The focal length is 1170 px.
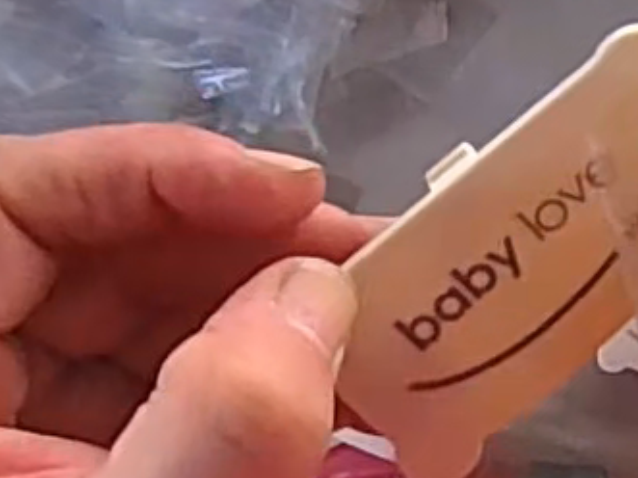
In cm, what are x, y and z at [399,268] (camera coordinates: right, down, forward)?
(1.2, 0.4, 17.6)

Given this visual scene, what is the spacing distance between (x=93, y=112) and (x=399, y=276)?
17.22 inches

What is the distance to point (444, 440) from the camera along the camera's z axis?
0.619 ft

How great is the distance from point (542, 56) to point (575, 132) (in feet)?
1.275

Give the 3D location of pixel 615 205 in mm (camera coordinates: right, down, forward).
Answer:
(46, -5, 176)

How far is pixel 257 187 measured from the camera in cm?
17.3

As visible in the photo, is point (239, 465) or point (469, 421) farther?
point (469, 421)

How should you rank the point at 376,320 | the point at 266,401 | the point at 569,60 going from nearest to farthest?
the point at 266,401 < the point at 376,320 < the point at 569,60

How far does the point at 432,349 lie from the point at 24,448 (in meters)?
0.060

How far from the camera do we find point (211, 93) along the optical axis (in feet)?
1.889

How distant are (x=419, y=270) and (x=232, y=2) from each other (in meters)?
0.424

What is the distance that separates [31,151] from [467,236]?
0.206 ft

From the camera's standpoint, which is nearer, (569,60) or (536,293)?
(536,293)

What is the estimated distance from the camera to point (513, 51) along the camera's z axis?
1.817 ft

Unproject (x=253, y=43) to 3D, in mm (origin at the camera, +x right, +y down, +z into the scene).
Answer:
(-30, -94, 577)

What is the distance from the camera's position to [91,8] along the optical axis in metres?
0.592

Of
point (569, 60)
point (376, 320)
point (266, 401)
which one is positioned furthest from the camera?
point (569, 60)

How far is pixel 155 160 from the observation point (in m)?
0.173

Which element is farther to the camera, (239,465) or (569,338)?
(569,338)

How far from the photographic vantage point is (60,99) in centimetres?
59.9

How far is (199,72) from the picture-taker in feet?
1.897

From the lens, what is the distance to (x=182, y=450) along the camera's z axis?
0.505 feet

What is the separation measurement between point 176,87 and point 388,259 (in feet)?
1.374
